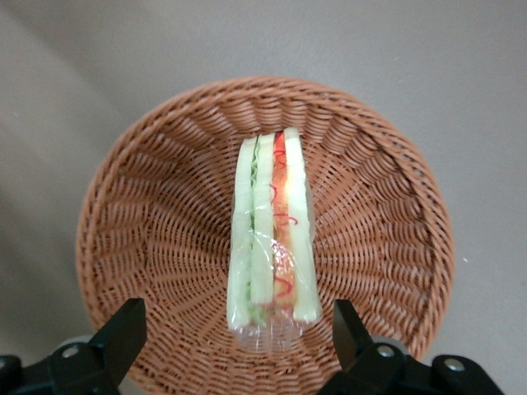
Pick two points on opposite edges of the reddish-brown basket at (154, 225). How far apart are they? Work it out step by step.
Physical size ≈ 28.9 cm
Edge pixels: (77, 235), (450, 235)
Size in the image = 450 - 77 = 373 px
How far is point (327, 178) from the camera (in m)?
0.278
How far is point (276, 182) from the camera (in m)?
0.217
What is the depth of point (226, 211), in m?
0.289
